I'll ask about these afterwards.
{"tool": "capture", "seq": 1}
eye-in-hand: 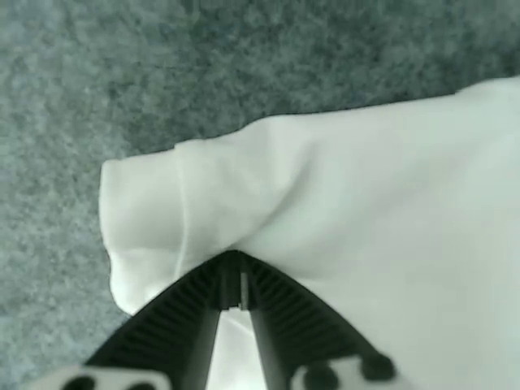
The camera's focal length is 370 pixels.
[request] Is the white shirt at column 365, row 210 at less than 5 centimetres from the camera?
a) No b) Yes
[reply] a
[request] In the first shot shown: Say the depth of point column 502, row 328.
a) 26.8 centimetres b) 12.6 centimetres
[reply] b
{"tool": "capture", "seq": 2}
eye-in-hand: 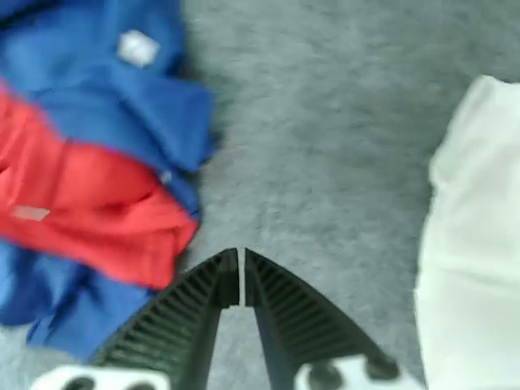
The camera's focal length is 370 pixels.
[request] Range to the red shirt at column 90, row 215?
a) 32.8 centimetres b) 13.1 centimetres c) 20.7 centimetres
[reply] c
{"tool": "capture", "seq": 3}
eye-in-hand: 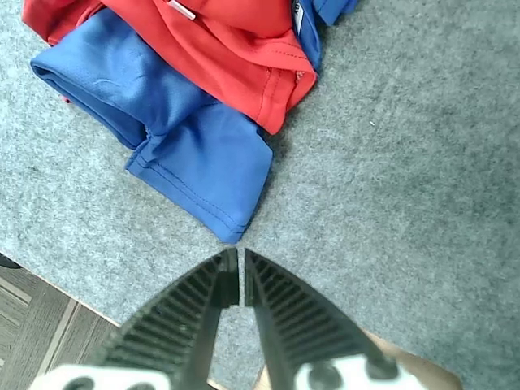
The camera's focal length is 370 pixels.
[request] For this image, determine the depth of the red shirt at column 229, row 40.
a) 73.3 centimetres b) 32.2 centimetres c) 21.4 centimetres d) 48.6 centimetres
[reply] c
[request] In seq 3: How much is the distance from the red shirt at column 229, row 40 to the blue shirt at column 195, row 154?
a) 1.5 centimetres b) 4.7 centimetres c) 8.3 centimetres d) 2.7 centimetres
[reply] c
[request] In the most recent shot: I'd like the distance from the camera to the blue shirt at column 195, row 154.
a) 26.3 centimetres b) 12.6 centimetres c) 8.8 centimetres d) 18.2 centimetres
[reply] a
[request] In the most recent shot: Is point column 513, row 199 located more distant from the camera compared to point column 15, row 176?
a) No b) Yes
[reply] a
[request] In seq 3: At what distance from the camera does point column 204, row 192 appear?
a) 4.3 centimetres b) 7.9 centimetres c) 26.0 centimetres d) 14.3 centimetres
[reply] c
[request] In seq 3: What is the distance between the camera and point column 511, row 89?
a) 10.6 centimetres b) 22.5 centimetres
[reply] b
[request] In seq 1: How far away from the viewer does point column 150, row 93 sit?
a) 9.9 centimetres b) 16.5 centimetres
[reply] a
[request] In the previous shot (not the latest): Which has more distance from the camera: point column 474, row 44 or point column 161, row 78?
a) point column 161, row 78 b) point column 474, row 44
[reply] b
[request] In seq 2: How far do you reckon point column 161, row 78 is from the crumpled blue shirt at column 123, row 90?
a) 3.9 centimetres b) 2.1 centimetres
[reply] b
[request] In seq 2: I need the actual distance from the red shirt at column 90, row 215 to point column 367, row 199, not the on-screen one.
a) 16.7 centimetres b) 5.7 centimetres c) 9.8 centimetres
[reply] a
